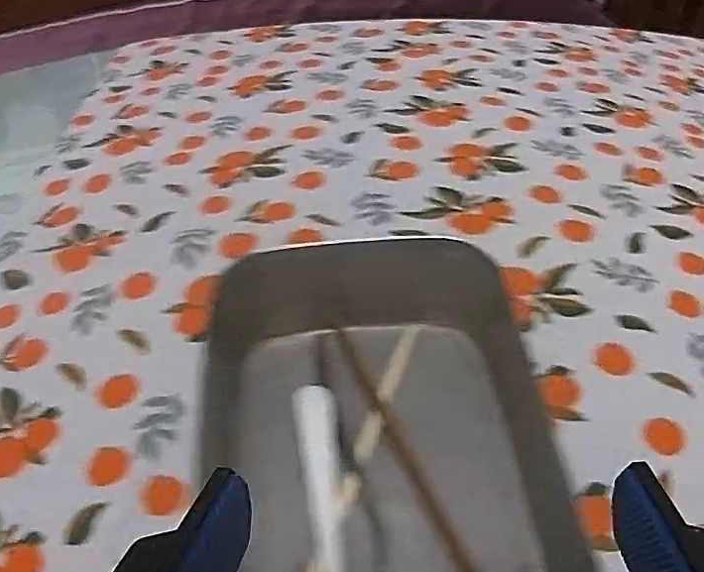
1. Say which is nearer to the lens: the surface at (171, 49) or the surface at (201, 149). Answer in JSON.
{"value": "surface at (201, 149)"}
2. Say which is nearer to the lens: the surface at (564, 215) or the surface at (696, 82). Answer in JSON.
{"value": "surface at (564, 215)"}
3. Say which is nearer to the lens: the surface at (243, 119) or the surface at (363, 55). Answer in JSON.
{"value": "surface at (243, 119)"}
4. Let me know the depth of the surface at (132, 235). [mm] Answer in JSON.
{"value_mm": 371}
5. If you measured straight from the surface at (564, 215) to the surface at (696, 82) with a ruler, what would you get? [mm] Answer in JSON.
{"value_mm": 327}
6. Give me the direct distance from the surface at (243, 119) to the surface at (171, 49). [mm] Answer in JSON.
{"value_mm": 215}
